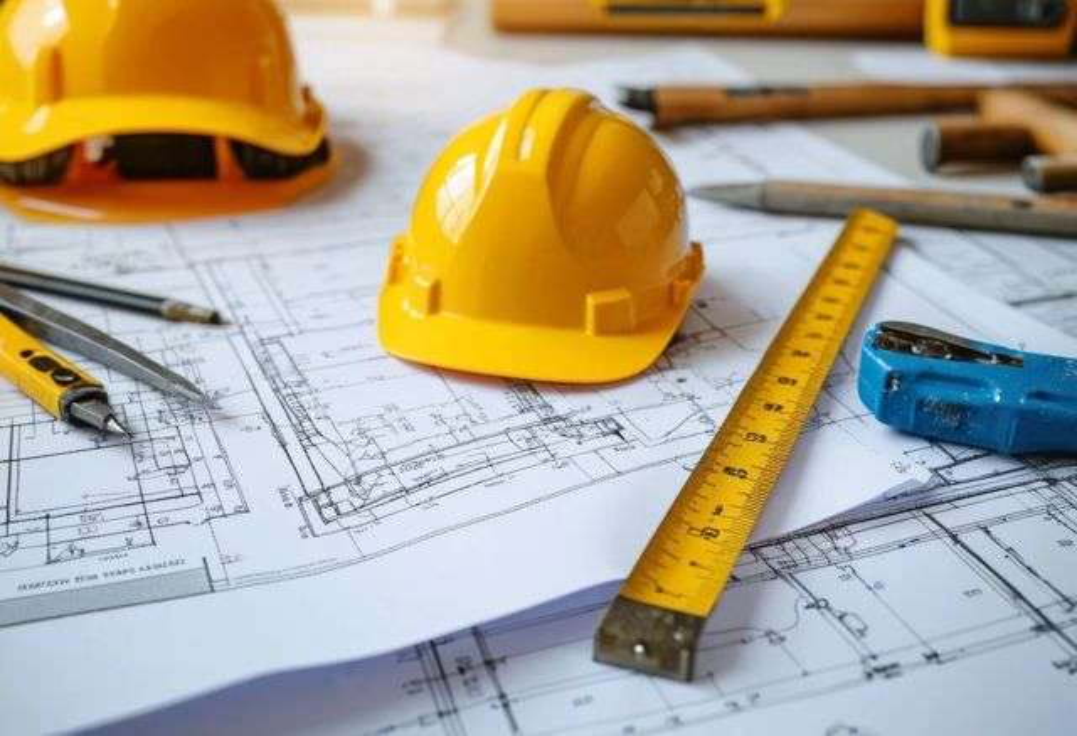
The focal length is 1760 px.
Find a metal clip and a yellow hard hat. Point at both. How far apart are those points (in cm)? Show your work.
Metal clip: pixel (938, 346), depth ≈ 60.0 cm
Yellow hard hat: pixel (544, 248), depth ≈ 62.9 cm
Gap in the image plane ≈ 13.9 cm
Depth gap = 62.9 - 60.0 = 2.9 cm
Total distance = √(gap in the image plane² + depth gap²) = √(13.9² + 2.9²) = 14.2 cm
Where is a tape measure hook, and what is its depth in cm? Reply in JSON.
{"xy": [648, 639], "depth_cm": 51.0}
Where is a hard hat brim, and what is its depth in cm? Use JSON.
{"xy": [522, 346], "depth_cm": 63.8}
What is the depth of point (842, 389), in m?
0.632
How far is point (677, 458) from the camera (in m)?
0.591
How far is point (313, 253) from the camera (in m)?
0.736
